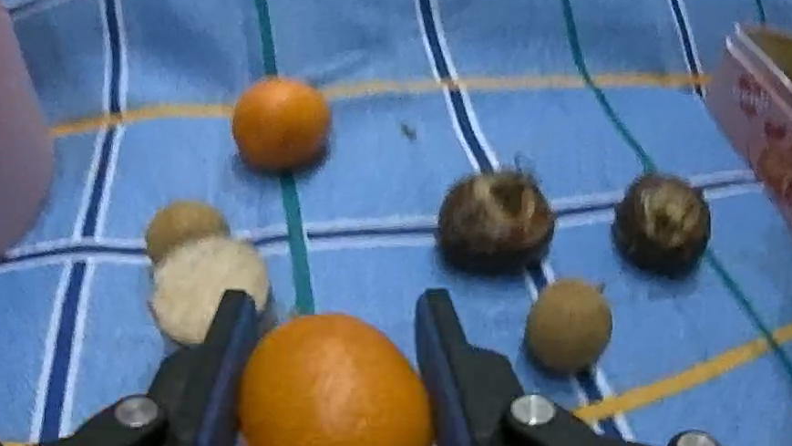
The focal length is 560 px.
Vertical direction in the photo, the large orange at pixel (332,403) to the smaller orange at pixel (282,119): up.
toward the large orange at pixel (332,403), the camera-relative depth direction for the smaller orange at pixel (282,119): closer
